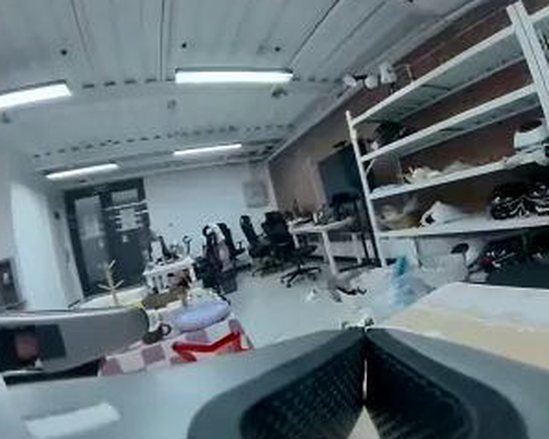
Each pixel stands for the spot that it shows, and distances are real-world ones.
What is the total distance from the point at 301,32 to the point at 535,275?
3012 millimetres

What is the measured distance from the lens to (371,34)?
267.0 cm

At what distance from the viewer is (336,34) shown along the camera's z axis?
2654 millimetres

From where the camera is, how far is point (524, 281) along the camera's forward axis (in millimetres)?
898

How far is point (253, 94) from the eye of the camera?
3.958 metres

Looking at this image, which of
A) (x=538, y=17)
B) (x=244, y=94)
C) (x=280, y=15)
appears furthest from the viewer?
(x=244, y=94)

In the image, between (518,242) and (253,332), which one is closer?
(518,242)

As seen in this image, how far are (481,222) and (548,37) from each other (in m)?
1.524

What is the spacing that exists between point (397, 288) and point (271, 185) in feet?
13.172

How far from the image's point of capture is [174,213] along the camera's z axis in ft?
18.327

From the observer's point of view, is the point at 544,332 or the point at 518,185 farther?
the point at 518,185

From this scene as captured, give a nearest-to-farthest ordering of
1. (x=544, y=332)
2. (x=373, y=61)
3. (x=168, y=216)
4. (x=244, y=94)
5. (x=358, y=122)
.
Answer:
(x=544, y=332) → (x=358, y=122) → (x=373, y=61) → (x=244, y=94) → (x=168, y=216)

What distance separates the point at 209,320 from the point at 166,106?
11.684ft

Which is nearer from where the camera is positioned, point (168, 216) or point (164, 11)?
point (164, 11)

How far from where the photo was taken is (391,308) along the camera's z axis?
221.4 cm

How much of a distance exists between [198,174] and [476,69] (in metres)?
5.184

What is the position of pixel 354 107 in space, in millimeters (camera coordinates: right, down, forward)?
(1066, -1577, 3596)

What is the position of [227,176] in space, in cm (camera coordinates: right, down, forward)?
(-97.1, -86.8, 582.7)

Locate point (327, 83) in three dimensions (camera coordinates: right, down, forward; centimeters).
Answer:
(70.6, -204.0, 385.4)

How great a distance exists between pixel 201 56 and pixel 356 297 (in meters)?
2.944

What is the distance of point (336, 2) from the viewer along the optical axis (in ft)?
7.033

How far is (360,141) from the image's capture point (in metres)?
2.874

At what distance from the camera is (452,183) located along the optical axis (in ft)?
7.690
